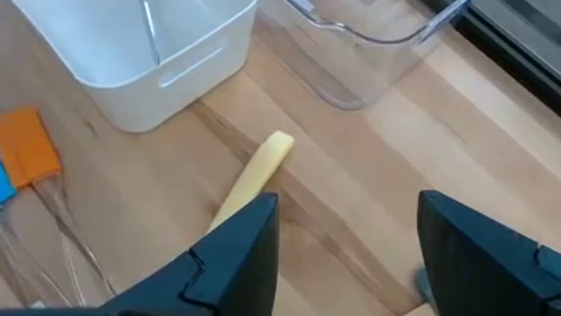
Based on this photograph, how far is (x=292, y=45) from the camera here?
0.390 meters

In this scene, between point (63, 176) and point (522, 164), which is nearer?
point (63, 176)

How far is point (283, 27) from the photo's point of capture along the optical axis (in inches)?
15.63

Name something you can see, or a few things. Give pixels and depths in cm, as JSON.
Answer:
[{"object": "yellow-handled knife", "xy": [255, 169], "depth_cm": 33.2}]

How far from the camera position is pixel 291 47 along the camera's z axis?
1.275 ft

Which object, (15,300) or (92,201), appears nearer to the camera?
(15,300)

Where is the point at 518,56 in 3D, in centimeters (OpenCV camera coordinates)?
(21.4, -9.1, 38.6)

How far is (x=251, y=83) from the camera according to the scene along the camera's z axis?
372 mm

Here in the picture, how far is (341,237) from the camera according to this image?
1.070 ft

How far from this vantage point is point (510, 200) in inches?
13.58

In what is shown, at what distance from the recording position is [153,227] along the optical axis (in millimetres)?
321

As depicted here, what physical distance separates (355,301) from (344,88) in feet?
0.558

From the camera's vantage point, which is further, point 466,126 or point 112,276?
point 466,126

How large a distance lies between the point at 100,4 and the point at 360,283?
31.2 cm

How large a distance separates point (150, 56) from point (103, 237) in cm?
14.9

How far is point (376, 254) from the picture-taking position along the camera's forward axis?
322mm

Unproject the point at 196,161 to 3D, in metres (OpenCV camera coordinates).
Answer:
(-0.062, 0.002, 0.342)

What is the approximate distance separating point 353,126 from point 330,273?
0.118 meters
